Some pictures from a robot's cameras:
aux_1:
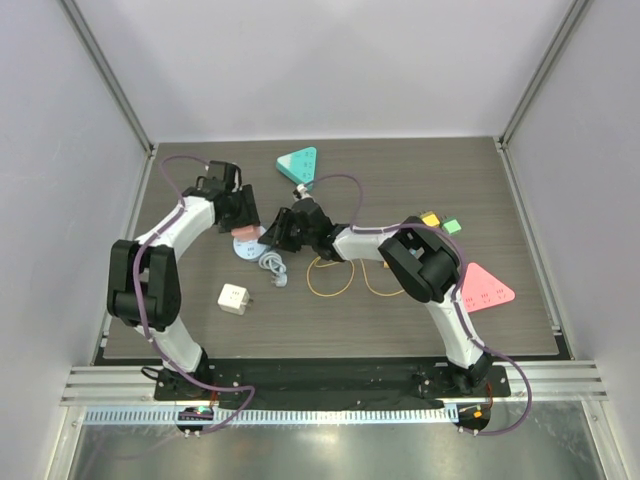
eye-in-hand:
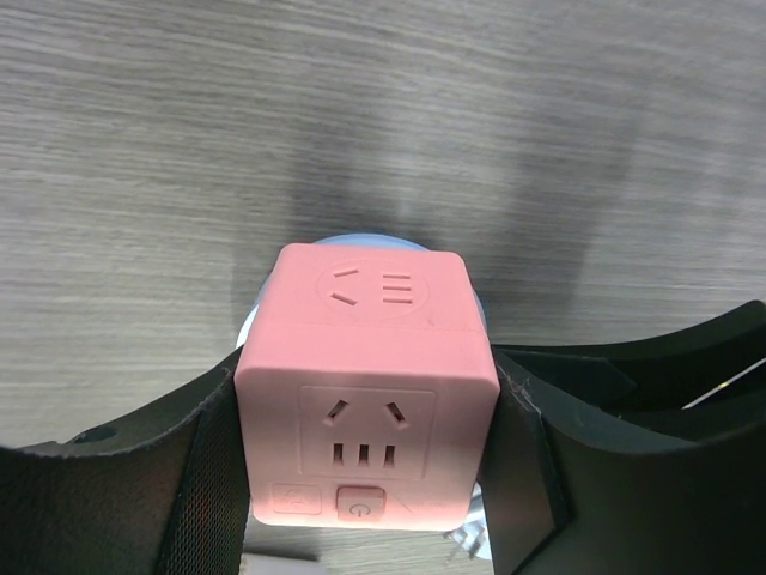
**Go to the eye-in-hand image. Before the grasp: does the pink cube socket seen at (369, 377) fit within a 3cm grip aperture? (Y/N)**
N.

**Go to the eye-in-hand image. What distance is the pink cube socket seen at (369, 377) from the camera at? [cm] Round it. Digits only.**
10

